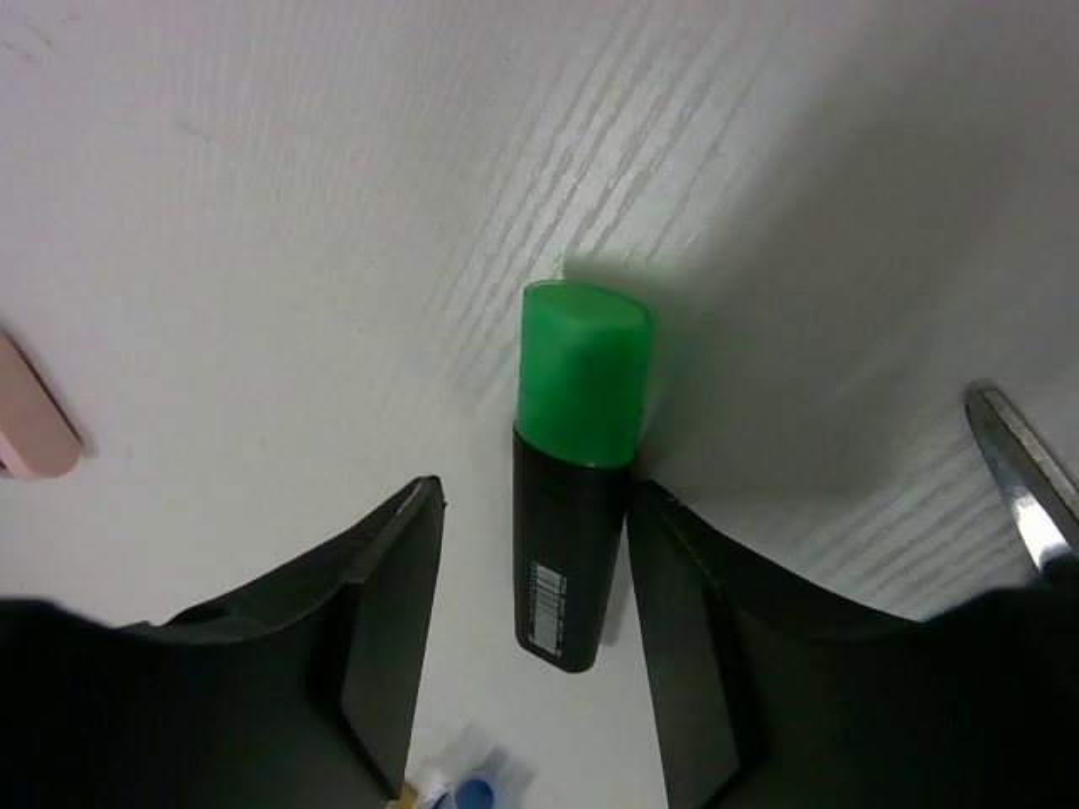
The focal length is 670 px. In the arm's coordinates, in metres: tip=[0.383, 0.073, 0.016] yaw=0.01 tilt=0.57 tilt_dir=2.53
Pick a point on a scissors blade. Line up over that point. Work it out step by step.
Scissors blade: pixel (1039, 496)
Going straight down, the gripper lands at: (533, 494)
Error right in the picture ≈ 0.089 m
Error up in the picture ≈ 0.023 m
Picture right, in the arm's axes = (cos(yaw), sin(yaw)) = (cos(0.01), sin(0.01)) = (1.000, 0.010)
Picture up, in the arm's axes = (-sin(yaw), cos(yaw)) = (-0.010, 1.000)
Move = error right × picture right + error up × picture up = 0.089 × (1.000, 0.010) + 0.023 × (-0.010, 1.000) = (0.089, 0.024) m
Goal = tip + move = (0.383, 0.073) + (0.089, 0.024) = (0.472, 0.097) m
Distance to move = √(0.089² + 0.024²) = 0.092 m
Already lined up (within 0.02 m)? 0.092 ≥ 0.02, so no
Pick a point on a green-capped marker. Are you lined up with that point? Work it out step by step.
Green-capped marker: pixel (585, 336)
Going straight down, the gripper lands at: (533, 494)
Error right in the picture ≈ 0.013 m
Error up in the picture ≈ 0.045 m
Picture right, in the arm's axes = (cos(yaw), sin(yaw)) = (cos(0.01), sin(0.01)) = (1.000, 0.010)
Picture up, in the arm's axes = (-sin(yaw), cos(yaw)) = (-0.010, 1.000)
Move = error right × picture right + error up × picture up = 0.013 × (1.000, 0.010) + 0.045 × (-0.010, 1.000) = (0.013, 0.045) m
Goal = tip + move = (0.383, 0.073) + (0.013, 0.045) = (0.396, 0.118) m
Distance to move = √(0.013² + 0.045²) = 0.047 m
Lined up (within 0.02 m)? 0.047 ≥ 0.02, so no
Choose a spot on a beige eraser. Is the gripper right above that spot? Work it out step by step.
Beige eraser: pixel (39, 445)
Going straight down, the gripper lands at: (533, 494)
Error right in the picture ≈ -0.226 m
Error up in the picture ≈ -0.054 m (measured parallel to the ground, though from here the point appears above the landing spot)
Picture right, in the arm's axes = (cos(yaw), sin(yaw)) = (cos(0.01), sin(0.01)) = (1.000, 0.010)
Picture up, in the arm's axes = (-sin(yaw), cos(yaw)) = (-0.010, 1.000)
Move = error right × picture right + error up × picture up = -0.226 × (1.000, 0.010) + (-0.054) × (-0.010, 1.000) = (-0.225, -0.056) m
Goal = tip + move = (0.383, 0.073) + (-0.225, -0.056) = (0.158, 0.017) m
Distance to move = √((-0.225)² + (-0.056)²) = 0.232 m
Lined up (within 0.02 m)? 0.232 ≥ 0.02, so no
